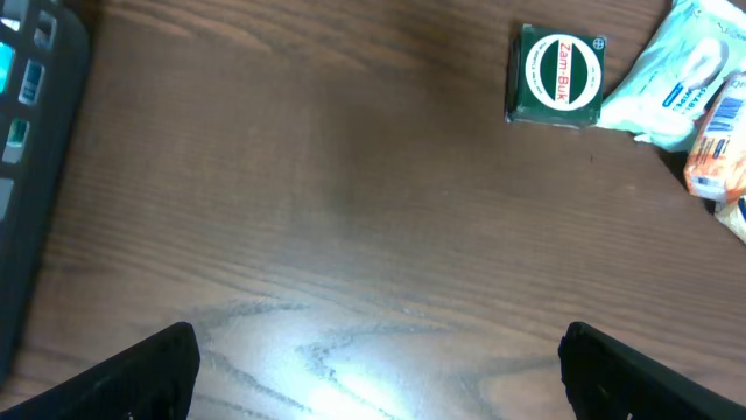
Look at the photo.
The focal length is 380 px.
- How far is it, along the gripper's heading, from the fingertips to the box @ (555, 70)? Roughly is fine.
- roughly 8 in
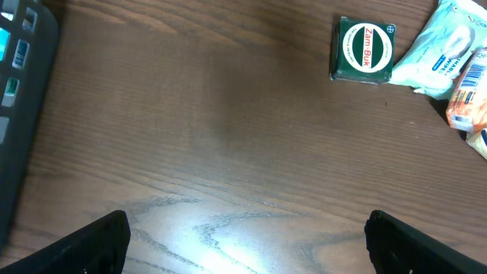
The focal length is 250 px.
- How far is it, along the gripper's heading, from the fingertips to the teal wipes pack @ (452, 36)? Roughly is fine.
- roughly 8 in
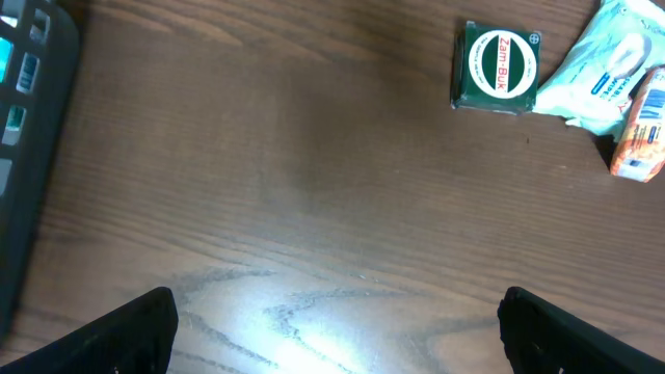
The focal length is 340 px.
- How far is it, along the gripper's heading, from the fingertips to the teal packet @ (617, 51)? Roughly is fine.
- roughly 8 in
